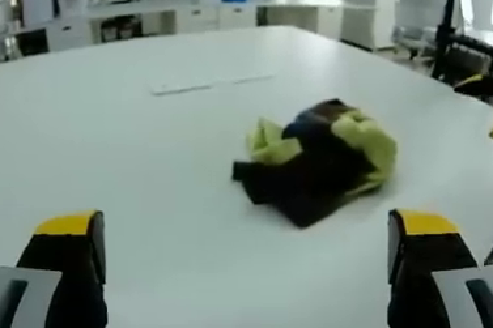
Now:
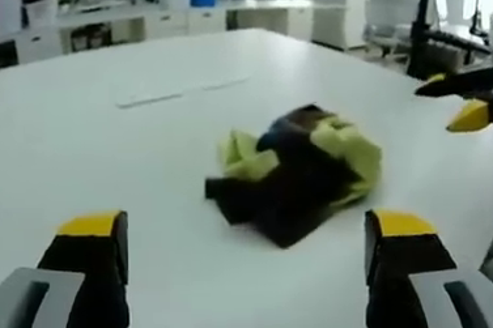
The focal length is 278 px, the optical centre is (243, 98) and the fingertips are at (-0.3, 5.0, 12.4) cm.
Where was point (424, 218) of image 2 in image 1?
[447, 218]
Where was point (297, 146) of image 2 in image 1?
[319, 136]
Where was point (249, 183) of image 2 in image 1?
[273, 167]
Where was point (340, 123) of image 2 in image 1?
[361, 117]
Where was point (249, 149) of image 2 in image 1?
[275, 137]
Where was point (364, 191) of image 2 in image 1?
[379, 181]
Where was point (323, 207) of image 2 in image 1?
[341, 194]
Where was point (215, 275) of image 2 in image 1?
[235, 250]
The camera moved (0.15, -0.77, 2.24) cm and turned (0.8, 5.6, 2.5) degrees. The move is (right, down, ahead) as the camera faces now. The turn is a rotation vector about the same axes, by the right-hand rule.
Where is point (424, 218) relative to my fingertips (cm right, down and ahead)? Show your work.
Same point in image 1: (447, 218)
Lens distortion: too large to triangulate
Estimated depth ≈ 24.3 cm
Right of the camera ≈ 20.4 cm
Down from the camera ≈ 13.6 cm
Offset = (right, down, depth) − fingertips = (20.4, 13.6, 24.3) − (-0.3, 5.0, 12.4) = (20.7, 8.6, 11.9) cm
Would the fingertips close on that exact spot? no
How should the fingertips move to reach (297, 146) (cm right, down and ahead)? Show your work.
Same point in image 1: (319, 136)
Lens distortion: small
Without the rotation = (319, 136) rotated by (-0.8, -5.6, -2.5) degrees = (292, 136)
Shift in y = 136 − 146 = -10 px
Pixels from centre = 136 − 98 = 38 px
Depth = (focal length × move down − pixels from centre × move ahead) / shift = (278 × (-0.77) − 38 × 2.24) / (-10) = (-214.06 − 85.12) / (-10) = -299.18 / (-10) = 29.9 cm
Right of the camera ≈ 5.9 cm
Down from the camera ≈ 5.3 cm
Offset = (right, down, depth) − fingertips = (5.9, 5.3, 29.9) − (-0.3, 5.0, 12.4) = (6.2, 0.3, 17.5) cm
Would the fingertips close on that exact spot? no
